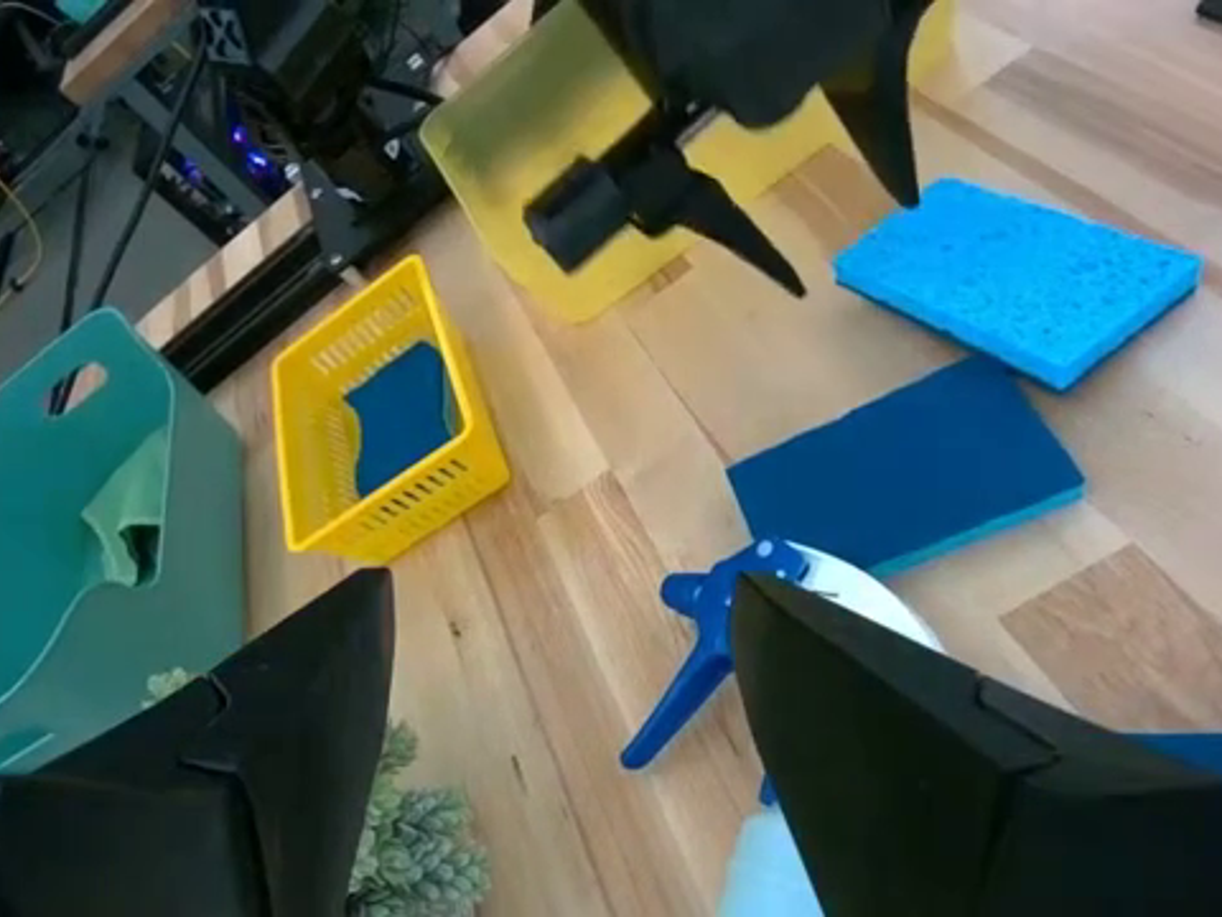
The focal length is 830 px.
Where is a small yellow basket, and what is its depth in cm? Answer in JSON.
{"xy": [342, 523], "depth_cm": 39.5}
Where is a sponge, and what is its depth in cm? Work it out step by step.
Pixel: (1027, 278)
Opposite edges: (865, 238), (1141, 327)
Span in pixels = √((1141 − 865)² + (327 − 238)²) = 290 px
Physical span ≈ 10.5 cm
Distance = focal length × physical span ÷ span in pixels = 830 × 10.5 ÷ 290 = 30.1 cm
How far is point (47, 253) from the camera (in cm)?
400.5
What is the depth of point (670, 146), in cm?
29.0
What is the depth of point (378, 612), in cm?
9.3
